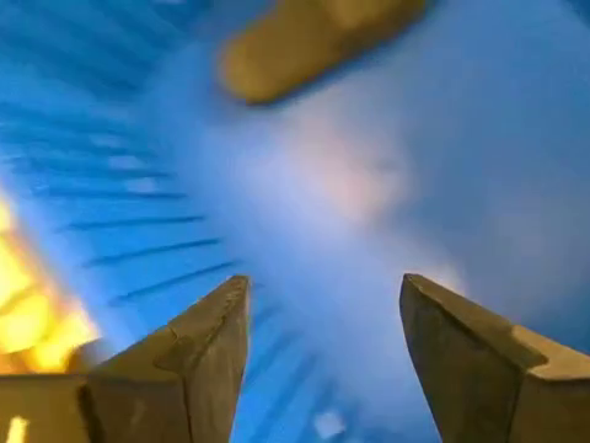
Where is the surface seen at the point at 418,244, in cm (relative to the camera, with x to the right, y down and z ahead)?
(11.6, 2.1, 37.6)

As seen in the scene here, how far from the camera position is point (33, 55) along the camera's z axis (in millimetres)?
334

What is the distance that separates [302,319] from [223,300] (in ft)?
1.094

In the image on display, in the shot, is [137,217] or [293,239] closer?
[137,217]

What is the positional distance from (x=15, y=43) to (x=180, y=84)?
0.527 feet

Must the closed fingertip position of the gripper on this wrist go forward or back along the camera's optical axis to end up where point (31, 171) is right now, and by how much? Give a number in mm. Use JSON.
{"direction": "forward", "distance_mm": 175}

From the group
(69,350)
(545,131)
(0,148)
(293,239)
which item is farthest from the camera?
(69,350)

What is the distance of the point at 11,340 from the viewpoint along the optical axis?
1.689 ft

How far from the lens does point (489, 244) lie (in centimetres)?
35.7

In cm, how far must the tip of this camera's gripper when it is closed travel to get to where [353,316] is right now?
29.9

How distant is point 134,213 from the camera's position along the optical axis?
13.26 inches

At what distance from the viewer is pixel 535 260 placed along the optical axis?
34.5 cm

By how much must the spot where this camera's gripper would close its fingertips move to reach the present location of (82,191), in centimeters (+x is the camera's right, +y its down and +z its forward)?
(-17.5, -4.2, 20.1)

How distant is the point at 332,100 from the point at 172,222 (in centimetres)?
19.5

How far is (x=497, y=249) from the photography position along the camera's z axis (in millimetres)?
355

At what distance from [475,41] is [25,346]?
2.064 ft

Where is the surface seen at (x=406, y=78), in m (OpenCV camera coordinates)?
(0.107, -0.138, 0.385)

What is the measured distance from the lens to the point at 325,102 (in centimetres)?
40.0

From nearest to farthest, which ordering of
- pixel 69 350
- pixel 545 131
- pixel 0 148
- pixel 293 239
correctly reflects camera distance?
pixel 0 148 → pixel 545 131 → pixel 293 239 → pixel 69 350

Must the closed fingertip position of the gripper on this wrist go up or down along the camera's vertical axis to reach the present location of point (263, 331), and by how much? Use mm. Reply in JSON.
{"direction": "down", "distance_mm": 82}

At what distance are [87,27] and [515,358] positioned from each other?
40.6cm

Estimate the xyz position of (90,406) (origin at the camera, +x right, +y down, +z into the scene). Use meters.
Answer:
(-0.019, 0.017, 0.036)

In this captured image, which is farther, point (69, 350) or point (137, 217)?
point (69, 350)

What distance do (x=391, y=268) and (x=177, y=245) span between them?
0.655 ft

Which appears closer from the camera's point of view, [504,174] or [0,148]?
[0,148]

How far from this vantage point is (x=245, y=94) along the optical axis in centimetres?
37.3

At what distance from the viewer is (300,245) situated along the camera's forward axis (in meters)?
0.419
